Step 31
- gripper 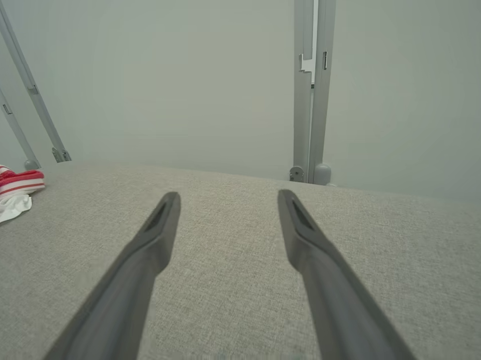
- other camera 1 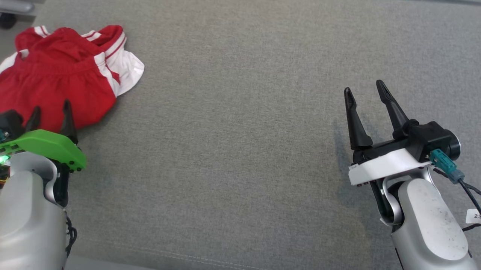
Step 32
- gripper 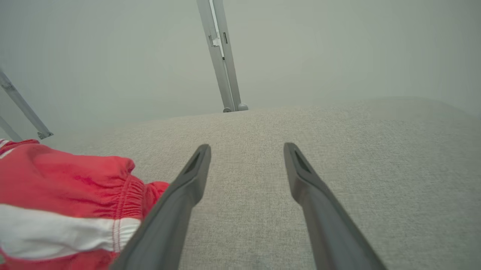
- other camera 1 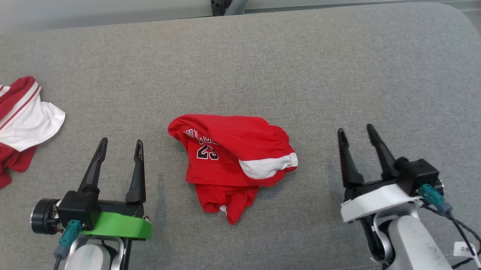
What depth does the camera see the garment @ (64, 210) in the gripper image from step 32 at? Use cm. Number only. 13.2
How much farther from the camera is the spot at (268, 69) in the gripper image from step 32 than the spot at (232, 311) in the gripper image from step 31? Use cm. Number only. 47.4
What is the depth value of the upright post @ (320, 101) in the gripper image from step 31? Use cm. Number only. 56.8
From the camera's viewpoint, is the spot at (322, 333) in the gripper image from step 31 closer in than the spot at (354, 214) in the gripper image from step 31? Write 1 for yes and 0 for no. 1
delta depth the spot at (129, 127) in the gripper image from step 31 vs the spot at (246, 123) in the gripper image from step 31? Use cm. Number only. 15.3
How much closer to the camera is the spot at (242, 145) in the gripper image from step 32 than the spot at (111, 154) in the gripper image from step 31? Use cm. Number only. 61.2
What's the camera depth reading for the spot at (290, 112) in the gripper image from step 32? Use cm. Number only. 37.2
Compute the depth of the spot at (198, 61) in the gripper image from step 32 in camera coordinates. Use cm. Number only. 65.7
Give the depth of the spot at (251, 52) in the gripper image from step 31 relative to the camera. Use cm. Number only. 55.6
